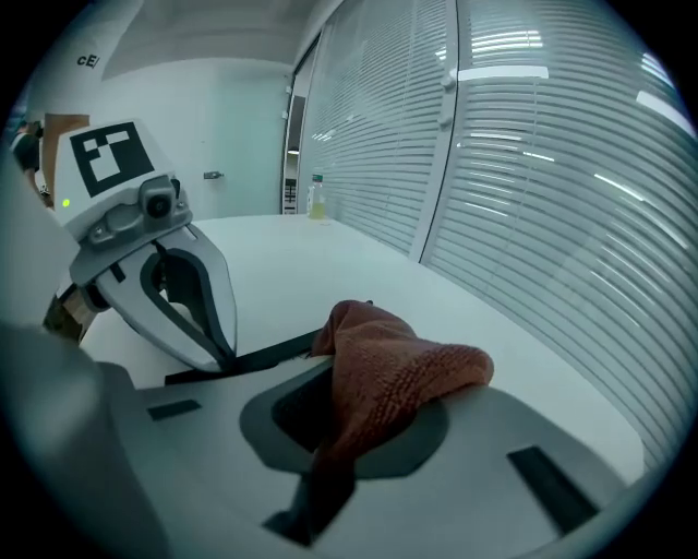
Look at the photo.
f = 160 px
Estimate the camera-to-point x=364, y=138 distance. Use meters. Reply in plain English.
Measured from the camera, point x=364, y=138 is 0.471 m away.
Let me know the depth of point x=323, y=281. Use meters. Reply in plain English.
Point x=323, y=281 appears at a camera distance of 0.255 m.
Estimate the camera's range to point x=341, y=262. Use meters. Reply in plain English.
Along the camera's viewing axis, point x=341, y=262 is 0.319 m out.
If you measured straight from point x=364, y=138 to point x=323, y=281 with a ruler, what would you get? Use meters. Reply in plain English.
Point x=364, y=138 and point x=323, y=281 sit about 0.542 m from each other.
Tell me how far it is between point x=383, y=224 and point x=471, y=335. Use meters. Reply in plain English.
A string stretched from point x=383, y=224 to point x=471, y=335 would measure 0.389 m.
